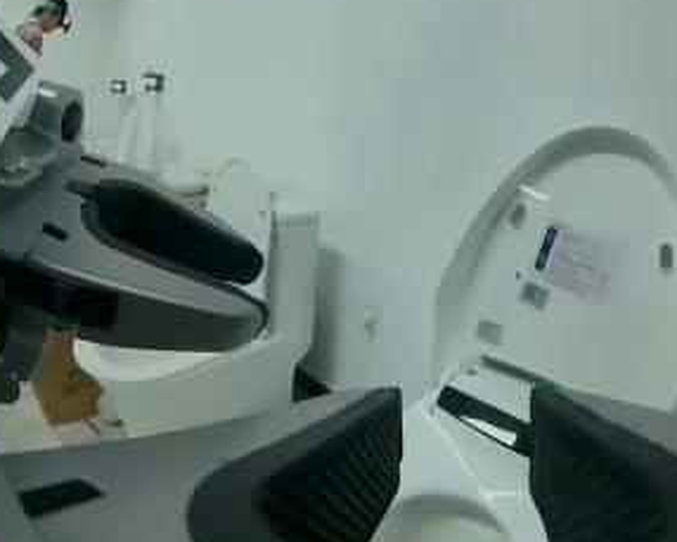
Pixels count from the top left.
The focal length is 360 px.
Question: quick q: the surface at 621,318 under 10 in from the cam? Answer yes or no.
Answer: no

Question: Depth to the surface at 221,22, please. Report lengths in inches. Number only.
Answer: 58.0

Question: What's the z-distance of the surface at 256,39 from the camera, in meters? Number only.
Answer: 1.262

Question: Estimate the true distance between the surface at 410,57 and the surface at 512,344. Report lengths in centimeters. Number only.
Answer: 70.2

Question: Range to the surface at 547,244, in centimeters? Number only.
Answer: 54.2

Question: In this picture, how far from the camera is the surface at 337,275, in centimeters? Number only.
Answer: 109.1

